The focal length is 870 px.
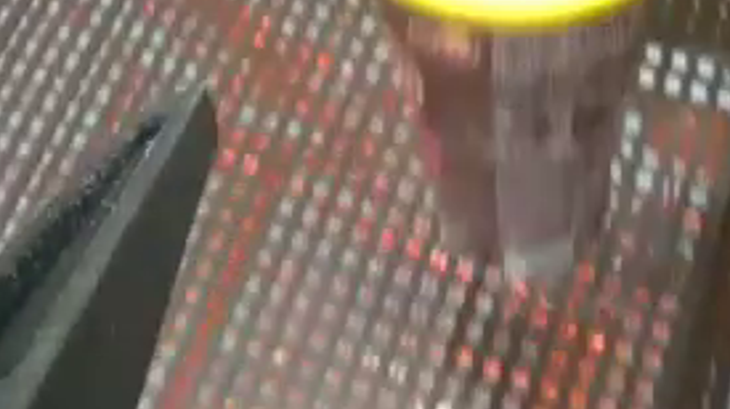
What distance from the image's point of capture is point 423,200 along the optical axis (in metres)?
0.364

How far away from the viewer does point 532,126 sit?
0.176 metres

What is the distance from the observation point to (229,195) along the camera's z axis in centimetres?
38.1

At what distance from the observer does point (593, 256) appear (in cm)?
34.0

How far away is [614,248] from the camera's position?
0.340 meters

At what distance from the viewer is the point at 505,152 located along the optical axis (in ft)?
0.634

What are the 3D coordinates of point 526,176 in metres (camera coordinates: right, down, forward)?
(0.039, -0.007, 0.207)

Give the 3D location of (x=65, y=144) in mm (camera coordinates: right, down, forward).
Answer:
(-130, -27, 402)

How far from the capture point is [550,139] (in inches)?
7.29

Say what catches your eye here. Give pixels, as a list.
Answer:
- can (524,33)

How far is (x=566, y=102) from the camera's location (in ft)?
0.543
